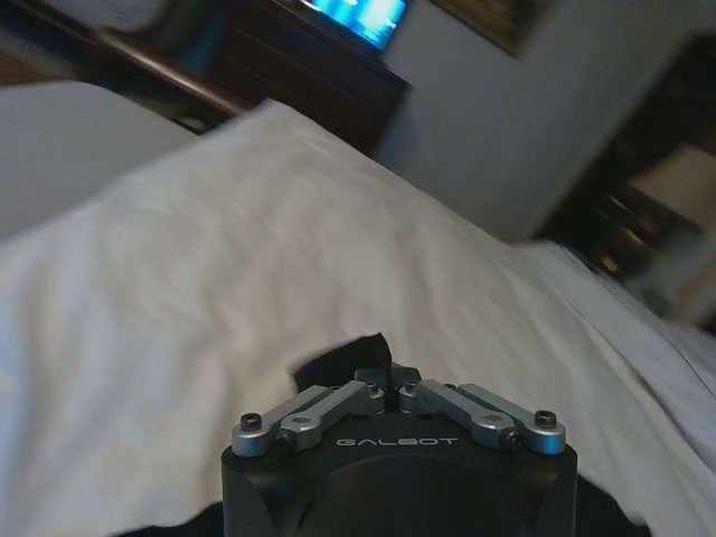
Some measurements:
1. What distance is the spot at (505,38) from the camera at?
3037 mm
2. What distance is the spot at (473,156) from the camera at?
3419 mm
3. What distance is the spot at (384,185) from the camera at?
1236 mm
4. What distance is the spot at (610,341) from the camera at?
1147 mm
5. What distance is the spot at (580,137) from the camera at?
3355 mm
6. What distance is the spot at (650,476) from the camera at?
635 mm
